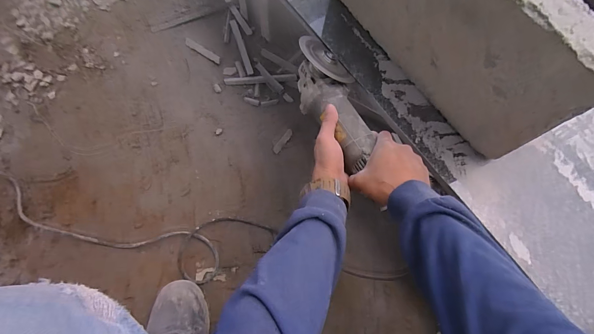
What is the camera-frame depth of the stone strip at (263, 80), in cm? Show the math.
Opposite edges: (224, 82), (297, 77)
Physical size across the view ≈ 18.7 cm
Size in pixels = √((297 − 224)² + (82 − 77)²) = 73 px
Focal length ≈ 300 px
Distance = focal length × physical size ÷ size in pixels = 300 × 18.7 ÷ 73 = 76.8 cm
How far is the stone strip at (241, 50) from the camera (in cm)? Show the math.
Opposite edges: (232, 19), (251, 74)
Physical size across the view ≈ 15.6 cm
Size in pixels = √((251 − 232)² + (74 − 19)²) = 58 px
Distance = focal length × physical size ÷ size in pixels = 300 × 15.6 ÷ 58 = 80.7 cm
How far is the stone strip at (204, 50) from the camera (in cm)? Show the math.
Opposite edges: (185, 39), (220, 62)
Physical size across the view ≈ 11.1 cm
Size in pixels = √((220 − 185)² + (62 − 39)²) = 42 px
Distance = focal length × physical size ÷ size in pixels = 300 × 11.1 ÷ 42 = 79.3 cm
